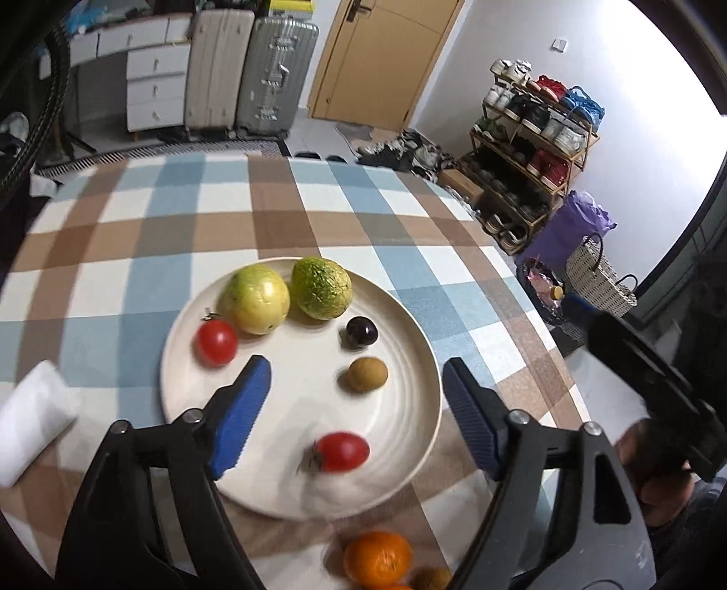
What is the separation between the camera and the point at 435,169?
6.309ft

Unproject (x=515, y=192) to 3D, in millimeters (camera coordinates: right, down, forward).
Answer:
(1011, -598, 1507)

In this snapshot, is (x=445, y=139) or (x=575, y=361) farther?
(x=445, y=139)

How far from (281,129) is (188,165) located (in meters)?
1.519

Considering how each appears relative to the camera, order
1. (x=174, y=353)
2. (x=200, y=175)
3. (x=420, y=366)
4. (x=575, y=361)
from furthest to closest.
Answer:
1. (x=575, y=361)
2. (x=200, y=175)
3. (x=420, y=366)
4. (x=174, y=353)

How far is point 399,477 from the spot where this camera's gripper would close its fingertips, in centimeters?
11.5

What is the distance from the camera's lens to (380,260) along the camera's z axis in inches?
13.92

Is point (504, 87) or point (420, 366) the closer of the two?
point (420, 366)

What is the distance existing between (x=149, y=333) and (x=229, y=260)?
0.118 meters

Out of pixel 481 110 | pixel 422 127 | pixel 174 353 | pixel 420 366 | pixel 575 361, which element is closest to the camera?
pixel 174 353

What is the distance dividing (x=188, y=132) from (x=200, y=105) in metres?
0.198

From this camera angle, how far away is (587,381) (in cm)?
111.6

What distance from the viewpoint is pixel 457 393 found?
0.099 meters

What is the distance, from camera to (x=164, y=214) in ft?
0.934

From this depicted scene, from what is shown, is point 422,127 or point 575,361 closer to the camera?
point 575,361

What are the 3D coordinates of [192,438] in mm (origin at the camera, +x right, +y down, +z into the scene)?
(-49, 45, 63)

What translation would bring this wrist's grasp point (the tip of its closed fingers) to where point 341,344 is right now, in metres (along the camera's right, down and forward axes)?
(-0.014, 0.019, 0.121)

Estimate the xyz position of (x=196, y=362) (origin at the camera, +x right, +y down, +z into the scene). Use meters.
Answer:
(-0.128, 0.062, 0.191)

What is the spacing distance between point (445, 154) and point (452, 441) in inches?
91.37

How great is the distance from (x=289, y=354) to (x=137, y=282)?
0.176 m

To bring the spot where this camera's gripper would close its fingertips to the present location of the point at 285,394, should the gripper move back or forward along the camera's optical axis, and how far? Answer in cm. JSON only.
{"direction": "forward", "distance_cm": 7.6}

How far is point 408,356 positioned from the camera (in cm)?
25.6

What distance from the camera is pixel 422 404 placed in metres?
0.221

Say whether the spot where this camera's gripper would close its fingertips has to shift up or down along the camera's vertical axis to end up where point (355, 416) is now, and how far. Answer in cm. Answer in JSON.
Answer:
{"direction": "down", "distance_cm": 7.3}

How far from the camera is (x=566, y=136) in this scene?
1.034m

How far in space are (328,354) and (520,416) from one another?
18.7 cm

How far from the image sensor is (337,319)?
266 millimetres
